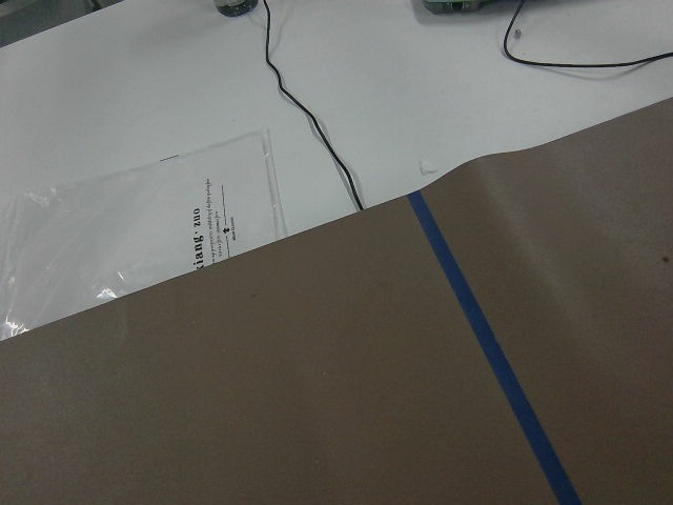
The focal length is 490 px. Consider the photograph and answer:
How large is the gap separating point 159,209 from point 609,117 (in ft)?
1.608

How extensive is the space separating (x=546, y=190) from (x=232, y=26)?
567 mm

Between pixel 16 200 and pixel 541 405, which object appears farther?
pixel 16 200

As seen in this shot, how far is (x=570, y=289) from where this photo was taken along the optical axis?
0.989 feet

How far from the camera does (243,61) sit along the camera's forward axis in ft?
2.208

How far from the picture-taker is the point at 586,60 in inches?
21.46

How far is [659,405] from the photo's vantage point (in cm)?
25.8

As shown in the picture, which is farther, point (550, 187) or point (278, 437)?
point (550, 187)

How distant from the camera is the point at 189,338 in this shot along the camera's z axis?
0.339 metres

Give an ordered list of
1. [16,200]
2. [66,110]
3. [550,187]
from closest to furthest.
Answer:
[550,187]
[16,200]
[66,110]

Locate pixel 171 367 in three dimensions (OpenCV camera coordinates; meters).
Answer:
(-0.111, 0.076, 0.330)

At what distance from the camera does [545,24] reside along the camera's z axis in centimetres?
58.8

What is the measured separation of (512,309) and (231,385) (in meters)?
0.184

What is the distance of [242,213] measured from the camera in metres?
0.527

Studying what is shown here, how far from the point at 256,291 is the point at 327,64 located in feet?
1.305

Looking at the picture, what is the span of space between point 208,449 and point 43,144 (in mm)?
561

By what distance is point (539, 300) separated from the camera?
30.2 centimetres

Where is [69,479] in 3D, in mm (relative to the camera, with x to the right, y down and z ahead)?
(-167, 140, 304)

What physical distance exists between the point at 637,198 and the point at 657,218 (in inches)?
0.74

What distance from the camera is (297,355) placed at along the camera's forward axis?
1.038 feet

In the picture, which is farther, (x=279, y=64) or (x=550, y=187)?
(x=279, y=64)

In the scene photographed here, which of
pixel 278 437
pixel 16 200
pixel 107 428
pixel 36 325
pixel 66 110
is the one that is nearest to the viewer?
pixel 278 437

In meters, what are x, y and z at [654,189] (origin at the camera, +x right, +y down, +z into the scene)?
(0.212, -0.044, 0.325)
